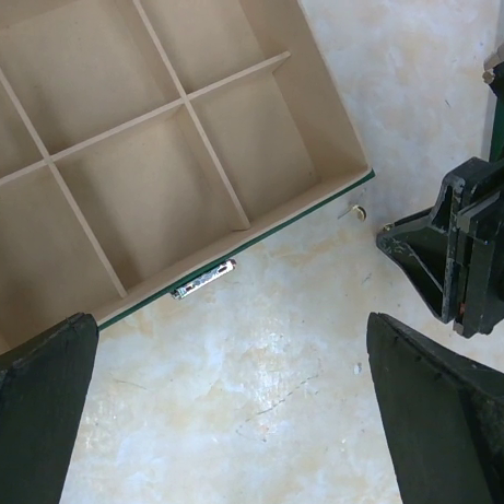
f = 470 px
(1) Lateral shift needed to align the end effector with the small tan wooden compartment tray @ (107, 109)? [mm]
Solution: 72 mm to the left.
(2) Would the hand remain short of the small tan wooden compartment tray @ (107, 109) following a 100 mm forward move along its axis? Return a boolean.
Solution: True
